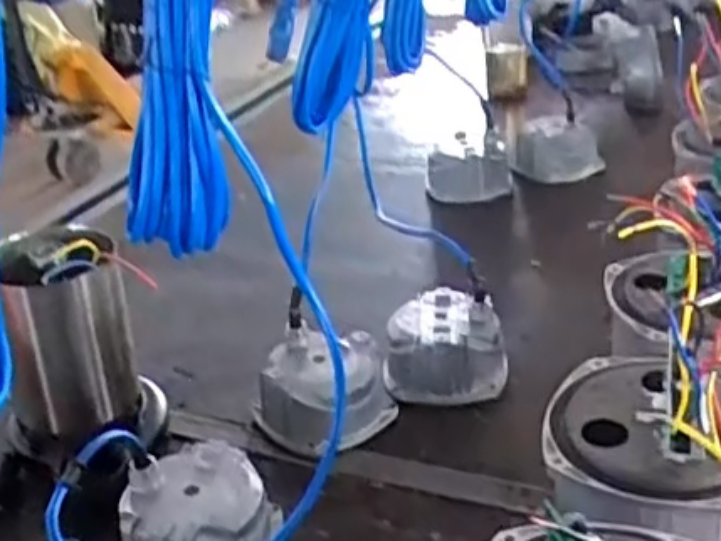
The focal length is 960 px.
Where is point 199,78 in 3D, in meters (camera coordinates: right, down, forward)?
(-0.111, -0.132, 0.659)

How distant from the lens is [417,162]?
1668 millimetres

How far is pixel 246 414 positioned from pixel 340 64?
37.8 cm

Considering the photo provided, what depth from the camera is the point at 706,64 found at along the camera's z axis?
1034mm

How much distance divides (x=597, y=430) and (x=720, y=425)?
0.068 m

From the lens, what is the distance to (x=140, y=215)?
2.323 ft

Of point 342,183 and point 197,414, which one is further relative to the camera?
point 342,183

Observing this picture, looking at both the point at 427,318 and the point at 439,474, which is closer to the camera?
the point at 439,474

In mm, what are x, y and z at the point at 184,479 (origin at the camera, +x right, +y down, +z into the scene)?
(-150, 178, 814)

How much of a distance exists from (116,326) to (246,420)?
0.566ft

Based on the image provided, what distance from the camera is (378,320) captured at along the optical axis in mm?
1275

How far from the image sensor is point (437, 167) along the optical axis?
1.474 metres

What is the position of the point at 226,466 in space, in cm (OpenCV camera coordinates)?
(-11.7, 17.0, 83.2)

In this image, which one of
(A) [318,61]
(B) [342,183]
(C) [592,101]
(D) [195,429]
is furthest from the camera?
(C) [592,101]

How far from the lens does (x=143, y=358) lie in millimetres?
1102

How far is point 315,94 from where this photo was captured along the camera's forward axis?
943 millimetres

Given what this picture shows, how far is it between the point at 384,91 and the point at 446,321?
1094 millimetres

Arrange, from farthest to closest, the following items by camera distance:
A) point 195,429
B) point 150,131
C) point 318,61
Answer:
1. point 195,429
2. point 318,61
3. point 150,131

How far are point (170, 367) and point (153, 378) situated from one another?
3.6cm

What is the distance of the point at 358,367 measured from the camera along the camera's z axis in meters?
0.971

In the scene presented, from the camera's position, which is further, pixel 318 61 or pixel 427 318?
pixel 427 318

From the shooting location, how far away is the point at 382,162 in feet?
5.656

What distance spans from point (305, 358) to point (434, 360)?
0.445 feet
